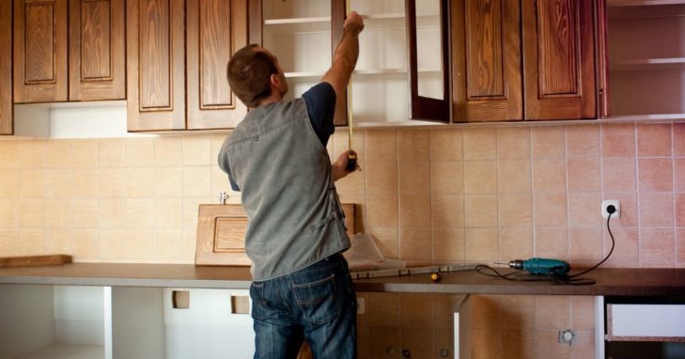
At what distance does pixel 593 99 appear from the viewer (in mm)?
2205

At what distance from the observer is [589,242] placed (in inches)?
97.7

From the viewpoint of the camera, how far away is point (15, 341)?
8.37 ft

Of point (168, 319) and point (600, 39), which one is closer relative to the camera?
point (600, 39)

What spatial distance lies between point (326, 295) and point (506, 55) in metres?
1.19

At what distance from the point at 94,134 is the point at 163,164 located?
0.38m

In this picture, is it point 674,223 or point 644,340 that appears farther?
point 674,223

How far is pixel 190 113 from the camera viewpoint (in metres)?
2.43

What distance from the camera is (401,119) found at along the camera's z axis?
8.60ft

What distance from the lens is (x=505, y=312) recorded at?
2.54 metres

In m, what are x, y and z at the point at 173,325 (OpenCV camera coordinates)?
(-0.76, 0.66, 2.66)

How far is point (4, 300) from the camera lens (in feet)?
7.99

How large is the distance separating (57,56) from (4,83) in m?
0.27

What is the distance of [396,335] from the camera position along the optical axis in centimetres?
259

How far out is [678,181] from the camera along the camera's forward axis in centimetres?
245

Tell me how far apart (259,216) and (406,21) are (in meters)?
0.88

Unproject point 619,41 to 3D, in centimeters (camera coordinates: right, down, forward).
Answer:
(117, -58, 250)

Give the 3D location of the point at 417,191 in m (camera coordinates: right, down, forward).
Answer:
(0.33, 0.05, 2.59)

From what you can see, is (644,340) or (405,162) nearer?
(644,340)

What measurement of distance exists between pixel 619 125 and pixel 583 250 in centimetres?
54

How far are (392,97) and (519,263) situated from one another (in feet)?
2.94
